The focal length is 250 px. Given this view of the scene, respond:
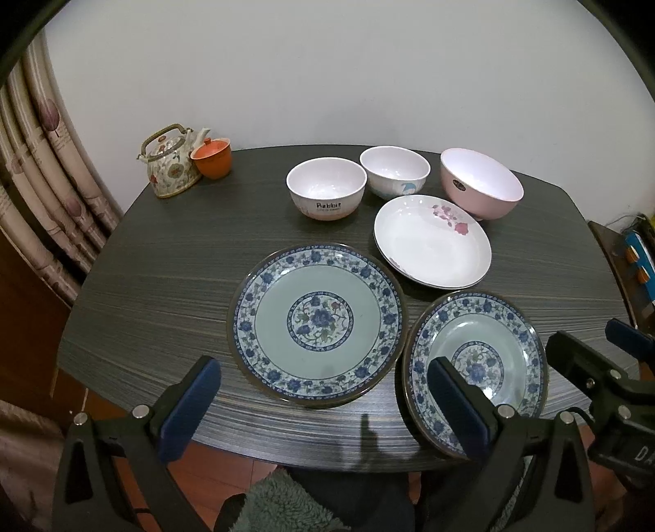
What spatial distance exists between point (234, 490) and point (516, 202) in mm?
1156

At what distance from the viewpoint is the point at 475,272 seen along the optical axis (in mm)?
283

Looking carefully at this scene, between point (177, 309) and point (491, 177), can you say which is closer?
point (177, 309)

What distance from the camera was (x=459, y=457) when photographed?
0.548 ft

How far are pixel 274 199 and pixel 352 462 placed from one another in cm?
39.3

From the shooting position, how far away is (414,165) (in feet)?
1.23

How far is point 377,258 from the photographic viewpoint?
1.073 feet

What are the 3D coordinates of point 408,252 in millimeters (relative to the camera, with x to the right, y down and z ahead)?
(112, -39, 321)

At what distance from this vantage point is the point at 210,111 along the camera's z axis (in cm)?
44.9

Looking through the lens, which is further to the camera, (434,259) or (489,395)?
(434,259)

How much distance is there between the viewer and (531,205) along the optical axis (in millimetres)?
391

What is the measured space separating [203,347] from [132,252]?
0.27 metres

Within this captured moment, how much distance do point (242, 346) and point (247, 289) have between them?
70mm

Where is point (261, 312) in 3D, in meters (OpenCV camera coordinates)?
(-0.071, 0.035, 0.283)

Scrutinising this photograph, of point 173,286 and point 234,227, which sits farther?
point 234,227

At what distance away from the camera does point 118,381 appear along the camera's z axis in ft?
0.78

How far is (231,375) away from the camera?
24.6 cm

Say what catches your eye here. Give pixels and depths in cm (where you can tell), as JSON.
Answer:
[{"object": "dark wooden table", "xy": [163, 287], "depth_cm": 32.0}, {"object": "flowered teapot", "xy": [169, 171], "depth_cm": 41.2}, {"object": "white bowl", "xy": [395, 171], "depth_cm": 40.1}, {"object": "orange cup", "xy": [212, 161], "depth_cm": 41.9}, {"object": "larger pink bowl", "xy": [481, 188]}]
